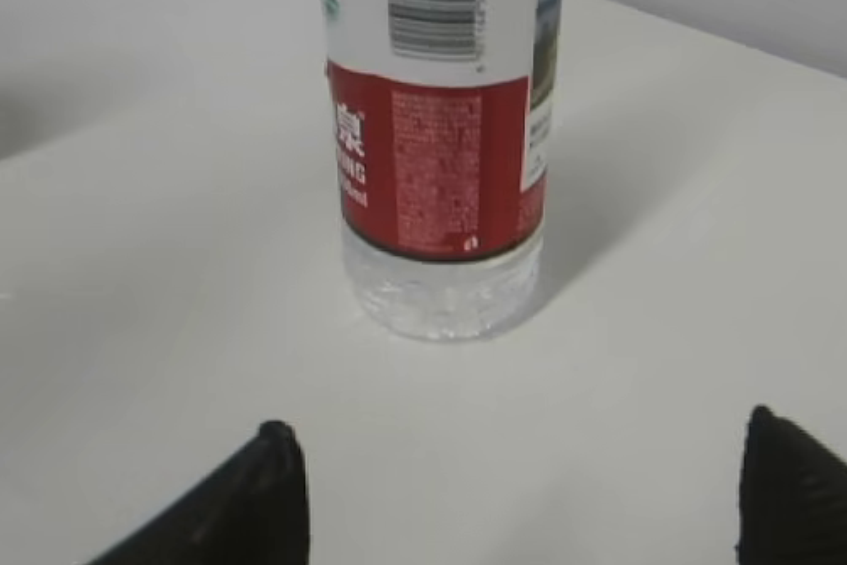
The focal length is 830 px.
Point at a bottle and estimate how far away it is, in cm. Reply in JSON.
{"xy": [441, 16], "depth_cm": 18.6}
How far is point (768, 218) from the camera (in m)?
0.320
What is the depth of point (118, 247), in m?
0.282
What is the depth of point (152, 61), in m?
0.387
